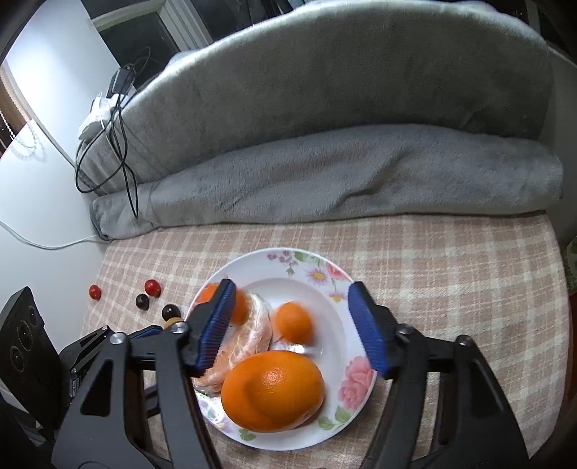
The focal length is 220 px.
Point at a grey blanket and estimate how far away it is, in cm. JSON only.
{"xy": [369, 170], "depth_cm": 19.7}
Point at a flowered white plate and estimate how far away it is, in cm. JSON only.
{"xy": [281, 276], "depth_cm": 20.2}
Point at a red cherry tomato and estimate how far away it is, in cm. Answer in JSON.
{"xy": [153, 289], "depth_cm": 26.1}
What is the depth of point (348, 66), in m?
0.15
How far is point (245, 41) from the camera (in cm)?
14.2
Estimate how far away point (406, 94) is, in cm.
15.7
